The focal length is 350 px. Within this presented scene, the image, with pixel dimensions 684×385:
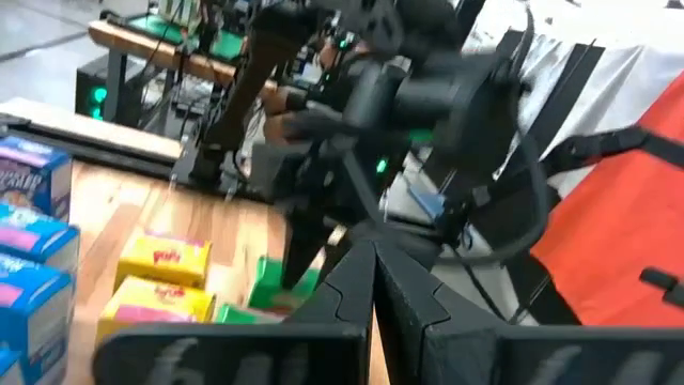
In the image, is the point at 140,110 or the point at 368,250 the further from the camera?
the point at 140,110

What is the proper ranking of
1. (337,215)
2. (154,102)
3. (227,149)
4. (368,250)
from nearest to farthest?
(368,250) < (337,215) < (227,149) < (154,102)

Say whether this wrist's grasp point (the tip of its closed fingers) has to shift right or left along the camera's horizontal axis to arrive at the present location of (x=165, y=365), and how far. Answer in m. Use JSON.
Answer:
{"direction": "left", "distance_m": 0.029}

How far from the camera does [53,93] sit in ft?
8.046

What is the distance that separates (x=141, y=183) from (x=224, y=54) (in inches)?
47.73

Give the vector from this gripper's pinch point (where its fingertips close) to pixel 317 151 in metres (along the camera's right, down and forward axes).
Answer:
(-0.030, -0.052, 0.147)

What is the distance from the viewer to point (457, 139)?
0.209 meters

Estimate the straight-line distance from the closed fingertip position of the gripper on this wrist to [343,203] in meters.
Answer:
0.161

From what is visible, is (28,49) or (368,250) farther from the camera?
(28,49)

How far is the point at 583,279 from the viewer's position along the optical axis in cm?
199.3

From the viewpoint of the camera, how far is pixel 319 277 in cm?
32.2

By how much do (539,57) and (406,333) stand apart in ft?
11.599

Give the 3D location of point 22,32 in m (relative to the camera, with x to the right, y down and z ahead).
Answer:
(-2.908, -1.475, 3.112)

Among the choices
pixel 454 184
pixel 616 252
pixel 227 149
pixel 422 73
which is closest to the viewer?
pixel 422 73

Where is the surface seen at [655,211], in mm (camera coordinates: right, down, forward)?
(1590, 79, 1749)

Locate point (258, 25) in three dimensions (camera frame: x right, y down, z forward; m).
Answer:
(-0.112, -0.222, 0.449)

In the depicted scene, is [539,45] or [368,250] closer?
[368,250]

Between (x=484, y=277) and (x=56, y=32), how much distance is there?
181.13 inches

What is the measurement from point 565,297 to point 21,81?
389.1 centimetres

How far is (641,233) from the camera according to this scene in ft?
5.863

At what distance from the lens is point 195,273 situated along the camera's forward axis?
30.3 cm

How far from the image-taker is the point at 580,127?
2309 millimetres

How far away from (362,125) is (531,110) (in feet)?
10.248

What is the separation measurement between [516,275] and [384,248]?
109.85 inches

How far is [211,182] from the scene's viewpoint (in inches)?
27.31

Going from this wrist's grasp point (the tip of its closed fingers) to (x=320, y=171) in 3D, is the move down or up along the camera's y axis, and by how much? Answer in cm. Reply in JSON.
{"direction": "up", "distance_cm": 3.7}

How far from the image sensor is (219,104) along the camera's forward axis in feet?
1.997
